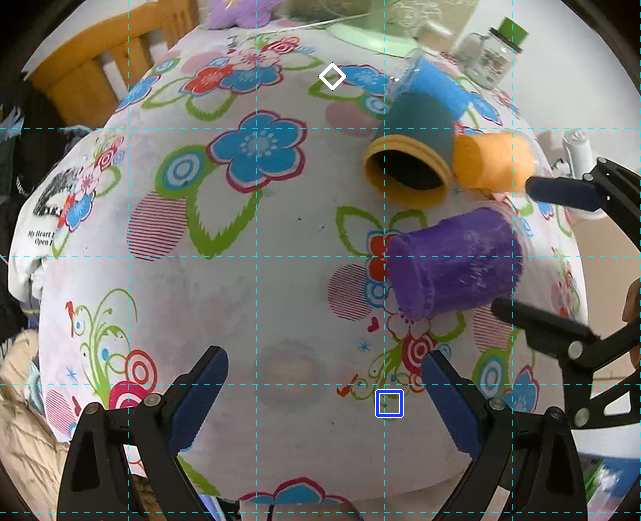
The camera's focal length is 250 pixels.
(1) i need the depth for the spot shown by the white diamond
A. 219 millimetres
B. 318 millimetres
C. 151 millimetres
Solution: A
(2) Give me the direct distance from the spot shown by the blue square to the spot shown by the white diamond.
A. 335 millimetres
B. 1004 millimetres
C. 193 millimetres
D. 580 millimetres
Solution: A
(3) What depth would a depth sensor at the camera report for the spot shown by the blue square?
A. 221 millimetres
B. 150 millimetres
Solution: B
